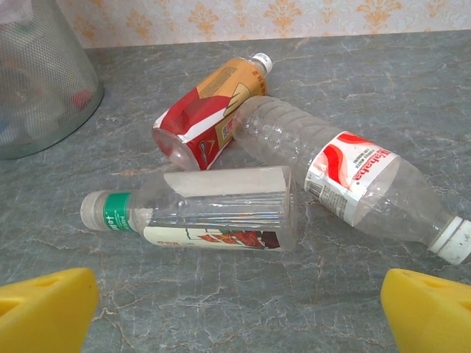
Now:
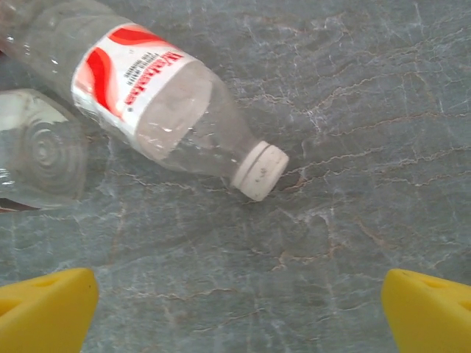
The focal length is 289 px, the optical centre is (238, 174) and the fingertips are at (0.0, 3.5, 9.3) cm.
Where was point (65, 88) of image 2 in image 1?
[300, 168]
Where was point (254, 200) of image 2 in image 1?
[449, 264]
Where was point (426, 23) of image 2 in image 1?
out of view
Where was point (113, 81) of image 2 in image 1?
[344, 165]
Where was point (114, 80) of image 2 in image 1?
[345, 164]
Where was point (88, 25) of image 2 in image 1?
[321, 131]
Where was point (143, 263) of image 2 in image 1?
[342, 308]
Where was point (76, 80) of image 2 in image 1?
[313, 163]
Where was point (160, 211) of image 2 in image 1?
[353, 267]
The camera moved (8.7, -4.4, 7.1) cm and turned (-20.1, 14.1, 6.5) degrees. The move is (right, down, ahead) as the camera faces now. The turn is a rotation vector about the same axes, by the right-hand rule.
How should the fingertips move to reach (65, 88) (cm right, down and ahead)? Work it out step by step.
Match in image 1: (300, 168)
Lens distortion: small
Corrected for the turn = (300, 168) rotated by (20.1, -14.1, -6.5) degrees = (222, 59)
Parallax in x = 222 - 65 = 157 px
Pixels from centre = 222 - 238 = -16 px
Depth = (focal length * move right - pixels from centre * move ahead) / parallax = (289 * 8.7 - (-16) * 7.1) / 157 = (2514.3 - (-113.6)) / 157 = 2627.9 / 157 = 16.7 cm
Right of the camera ~ -10.2 cm
Down from the camera ~ -5.0 cm
Offset = (right, down, depth) - fingertips = (-10.2, -5.0, 16.7) - (0.0, 3.5, 9.3) = (-10.2, -8.5, 7.4) cm
Between the fingers? no
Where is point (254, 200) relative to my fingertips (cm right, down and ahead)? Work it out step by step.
Match in image 1: (449, 264)
Lens distortion: small
Corrected for the turn = (449, 264) rotated by (20.1, -14.1, -6.5) degrees = (352, 138)
Parallax in x = 352 - 254 = 98 px
Pixels from centre = 352 - 238 = 114 px
Depth = (focal length * move right - pixels from centre * move ahead) / parallax = (289 * 8.7 - 114 * 7.1) / 98 = (2514.3 - 809.4) / 98 = 1704.9 / 98 = 17.4 cm
Right of the camera = (x - centre x) * depth / focal length = (254 - 238) * 17.4 / 289 = 1.0 cm
Down from the camera = (y - centre y) * depth / focal length = (200 - 174) * 17.4 / 289 = 1.6 cm
Offset = (right, down, depth) - fingertips = (1.0, 1.6, 17.4) - (0.0, 3.5, 9.3) = (1.0, -1.9, 8.1) cm
Between the fingers? no
